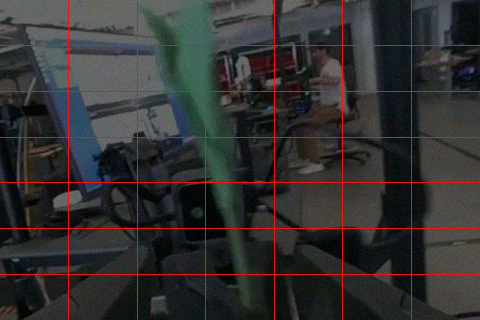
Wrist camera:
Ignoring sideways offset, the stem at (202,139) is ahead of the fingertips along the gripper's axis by 59 millimetres.
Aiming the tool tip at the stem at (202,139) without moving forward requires 4 millimetres left and 20 millimetres up.
